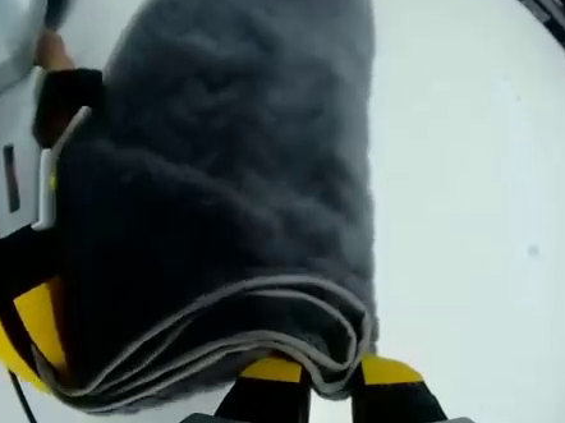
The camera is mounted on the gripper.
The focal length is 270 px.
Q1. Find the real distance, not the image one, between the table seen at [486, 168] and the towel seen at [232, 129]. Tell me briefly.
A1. Looks like 0.212 m.

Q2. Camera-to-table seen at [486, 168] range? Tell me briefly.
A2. Maybe 0.189 m.

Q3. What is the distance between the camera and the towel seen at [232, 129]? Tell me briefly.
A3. 0.153 m or so.

